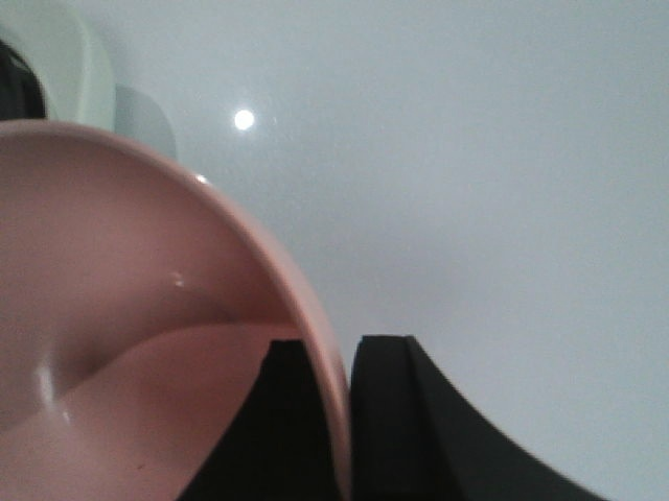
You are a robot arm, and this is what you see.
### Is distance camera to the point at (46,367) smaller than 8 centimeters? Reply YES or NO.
NO.

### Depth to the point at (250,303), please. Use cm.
Close to 15.5 centimeters.

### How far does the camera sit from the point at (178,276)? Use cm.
Close to 15.3 centimeters.

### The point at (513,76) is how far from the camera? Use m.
Close to 0.273 meters.

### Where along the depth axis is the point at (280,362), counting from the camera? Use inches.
Its depth is about 4.1 inches.

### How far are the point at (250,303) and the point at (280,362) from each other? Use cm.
I'd say 5.4 centimeters.

